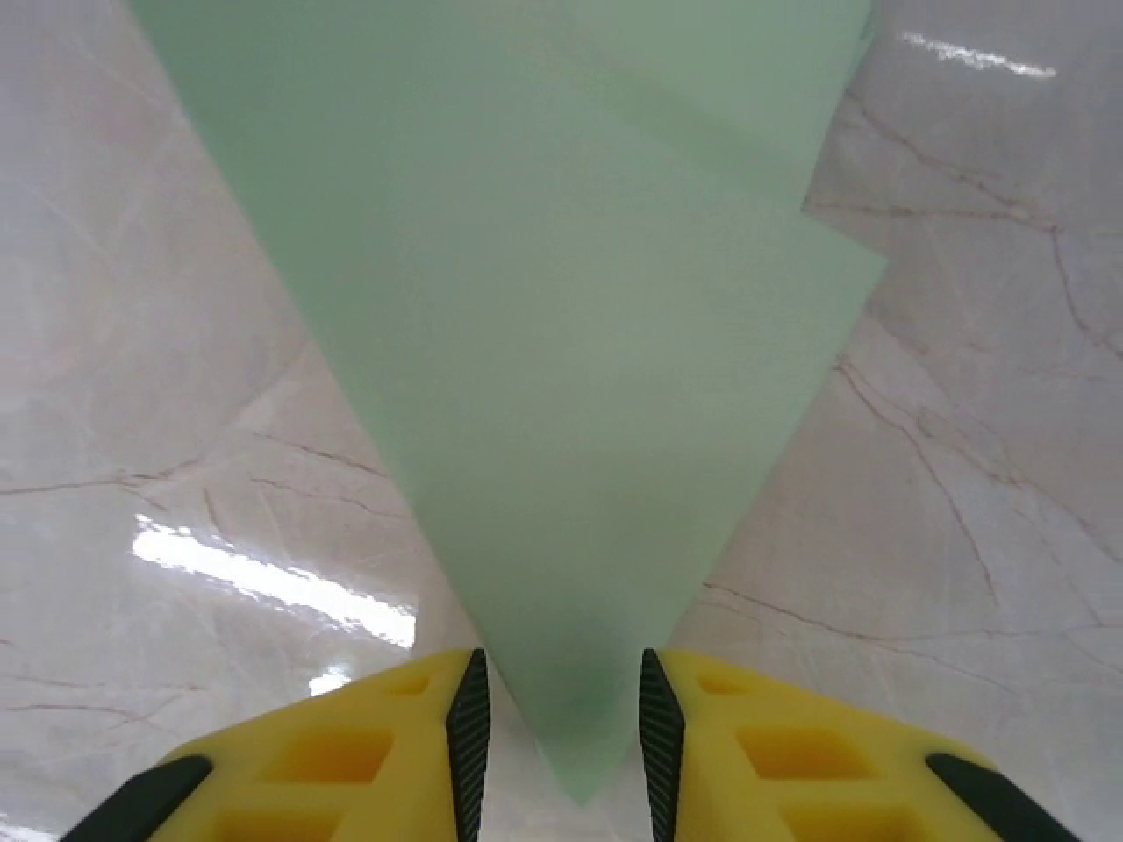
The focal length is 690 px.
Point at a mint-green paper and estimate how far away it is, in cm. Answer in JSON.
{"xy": [574, 306], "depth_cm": 10.9}
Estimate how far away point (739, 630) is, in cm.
11.1
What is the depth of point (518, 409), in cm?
11.1
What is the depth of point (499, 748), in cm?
11.5
